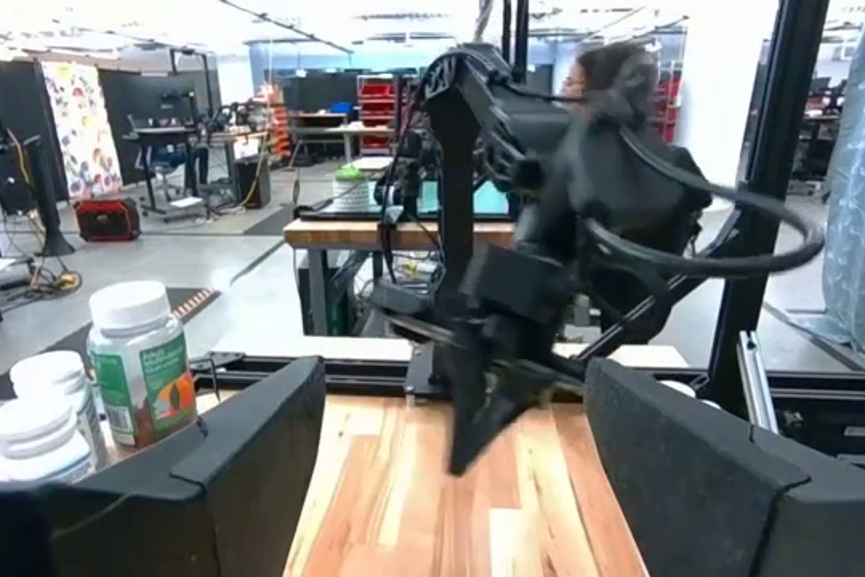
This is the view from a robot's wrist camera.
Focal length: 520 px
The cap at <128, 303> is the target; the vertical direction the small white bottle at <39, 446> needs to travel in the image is up.
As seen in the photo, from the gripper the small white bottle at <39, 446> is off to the left.
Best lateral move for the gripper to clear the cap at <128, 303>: right.
